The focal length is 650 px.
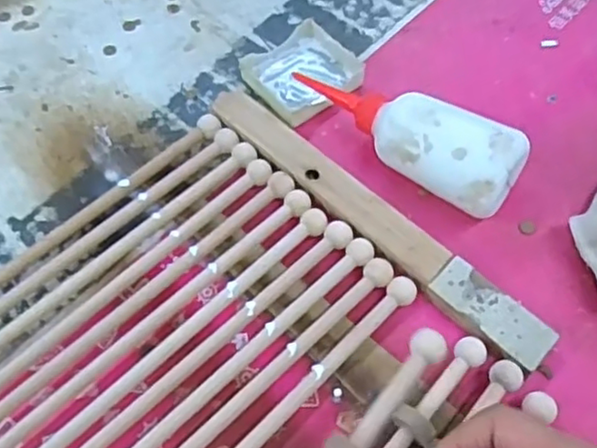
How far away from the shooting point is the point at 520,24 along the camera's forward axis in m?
0.543

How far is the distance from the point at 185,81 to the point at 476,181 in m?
0.252

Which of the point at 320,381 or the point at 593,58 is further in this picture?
the point at 593,58

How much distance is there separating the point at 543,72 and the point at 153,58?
1.051 feet

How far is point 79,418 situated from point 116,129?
0.220 metres

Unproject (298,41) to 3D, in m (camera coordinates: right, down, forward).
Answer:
(0.000, -0.151, 0.534)

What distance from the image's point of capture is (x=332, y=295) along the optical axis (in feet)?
1.402

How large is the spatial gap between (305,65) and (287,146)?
0.093m

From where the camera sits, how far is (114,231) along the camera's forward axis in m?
0.457

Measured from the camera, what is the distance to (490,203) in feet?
1.370

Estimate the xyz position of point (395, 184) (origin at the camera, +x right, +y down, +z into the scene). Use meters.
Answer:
(0.071, -0.028, 0.468)

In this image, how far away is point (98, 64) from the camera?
538 millimetres

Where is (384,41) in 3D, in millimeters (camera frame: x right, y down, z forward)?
(73, -153, 541)

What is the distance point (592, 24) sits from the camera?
540mm

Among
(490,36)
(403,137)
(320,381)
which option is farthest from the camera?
(490,36)

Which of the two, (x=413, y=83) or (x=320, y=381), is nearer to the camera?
(x=320, y=381)

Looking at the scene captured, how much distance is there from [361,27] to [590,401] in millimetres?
341

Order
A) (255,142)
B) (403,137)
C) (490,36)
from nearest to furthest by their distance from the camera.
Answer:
(403,137) → (255,142) → (490,36)

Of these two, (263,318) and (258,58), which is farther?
(258,58)

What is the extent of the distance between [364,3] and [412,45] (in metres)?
0.062

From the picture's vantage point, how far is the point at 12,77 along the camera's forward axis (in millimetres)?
532

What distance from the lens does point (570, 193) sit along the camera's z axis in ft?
1.502

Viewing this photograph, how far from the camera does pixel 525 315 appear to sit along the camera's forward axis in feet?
1.330
